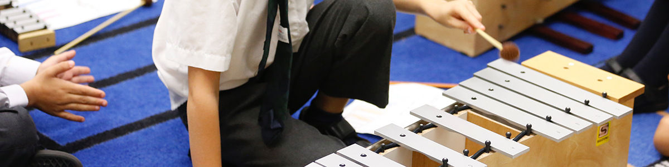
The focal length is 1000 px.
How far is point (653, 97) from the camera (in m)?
2.49
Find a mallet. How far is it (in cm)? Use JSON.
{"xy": [503, 47], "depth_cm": 206.6}
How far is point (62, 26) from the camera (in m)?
2.97
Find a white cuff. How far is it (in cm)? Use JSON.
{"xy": [197, 58], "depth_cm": 180.8}
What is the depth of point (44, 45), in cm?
280.2
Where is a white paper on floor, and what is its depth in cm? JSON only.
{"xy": [394, 107], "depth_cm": 247.4}
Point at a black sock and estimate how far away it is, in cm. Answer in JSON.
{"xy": [319, 117], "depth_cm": 224.7}
